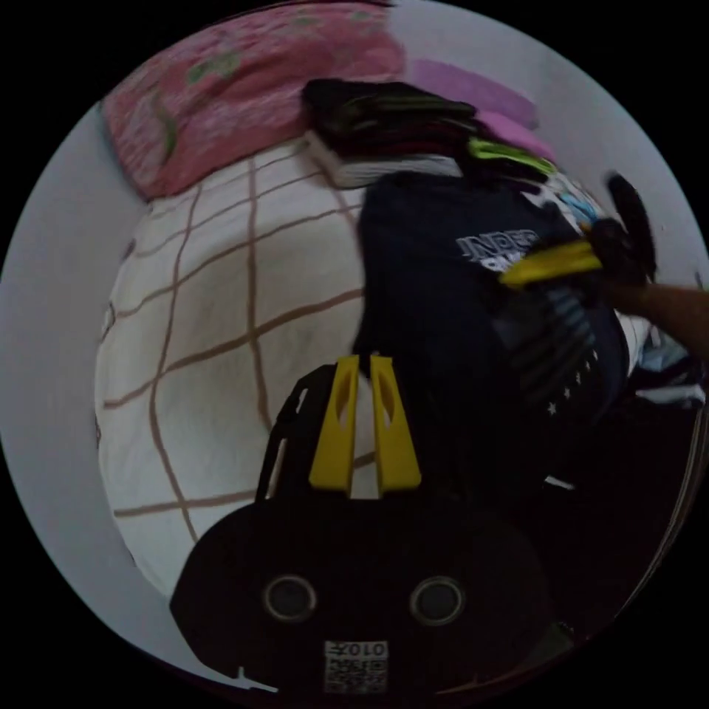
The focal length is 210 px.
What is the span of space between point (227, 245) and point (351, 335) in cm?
32.4

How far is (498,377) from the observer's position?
0.24 m

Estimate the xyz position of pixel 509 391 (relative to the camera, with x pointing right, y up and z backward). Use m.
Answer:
(0.208, -0.039, -0.235)

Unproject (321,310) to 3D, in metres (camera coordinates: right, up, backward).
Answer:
(-0.049, 0.071, -0.279)

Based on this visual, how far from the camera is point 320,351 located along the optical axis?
0.26 meters

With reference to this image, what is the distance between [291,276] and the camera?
29.7cm

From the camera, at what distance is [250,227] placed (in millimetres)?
339

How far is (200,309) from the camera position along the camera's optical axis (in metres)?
0.29

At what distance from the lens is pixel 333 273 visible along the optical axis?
0.976 feet

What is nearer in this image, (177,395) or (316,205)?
(177,395)

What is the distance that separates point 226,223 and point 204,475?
19.83 inches

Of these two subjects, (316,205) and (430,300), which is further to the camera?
(316,205)

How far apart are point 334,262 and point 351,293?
0.07 metres

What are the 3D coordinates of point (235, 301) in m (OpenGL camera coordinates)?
(-0.190, 0.095, -0.286)

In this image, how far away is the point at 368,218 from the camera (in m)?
0.31

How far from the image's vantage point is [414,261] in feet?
0.95

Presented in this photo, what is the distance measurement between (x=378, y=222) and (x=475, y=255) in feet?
0.58

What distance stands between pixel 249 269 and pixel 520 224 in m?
0.59

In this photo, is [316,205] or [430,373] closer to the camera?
[430,373]

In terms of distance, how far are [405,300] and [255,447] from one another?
0.27 meters

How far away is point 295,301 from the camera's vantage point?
0.28 metres
